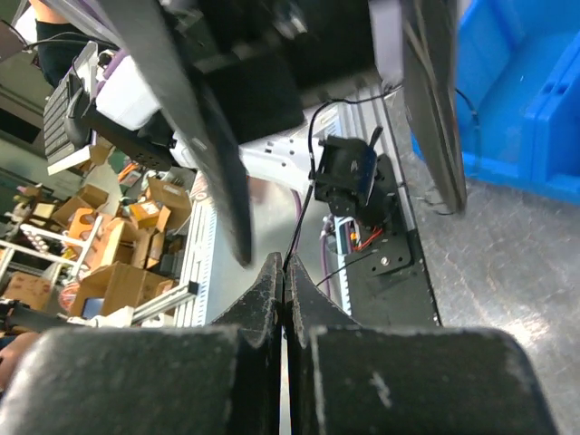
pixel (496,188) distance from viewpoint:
42 cm
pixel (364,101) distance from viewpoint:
66 cm
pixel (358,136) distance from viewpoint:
64 cm
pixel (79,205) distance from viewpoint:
383 cm
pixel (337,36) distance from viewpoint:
16 cm
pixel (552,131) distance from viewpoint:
31 cm
